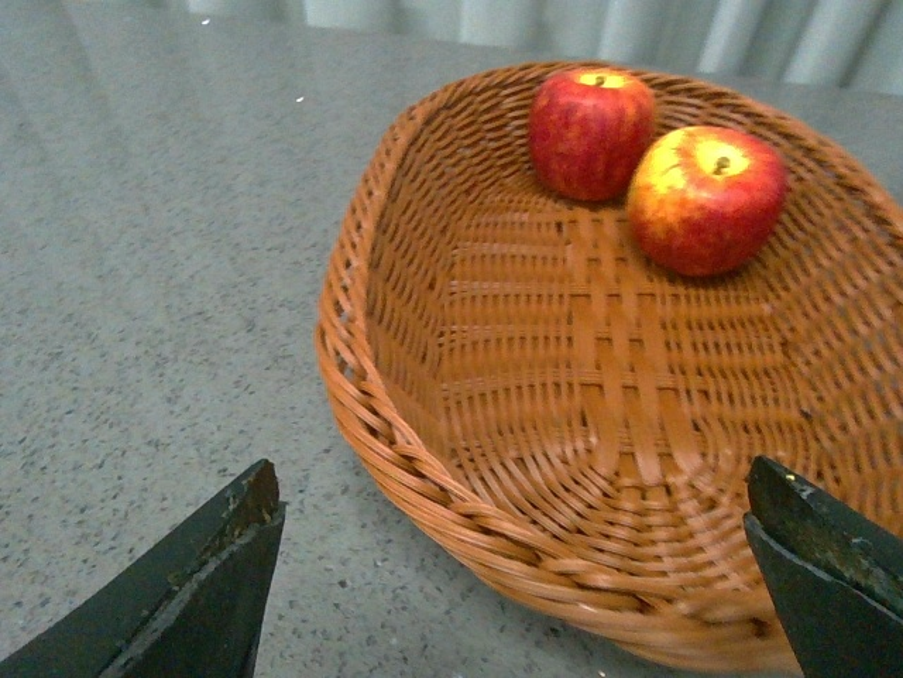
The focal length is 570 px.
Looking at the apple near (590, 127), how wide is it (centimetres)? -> 6.6 cm
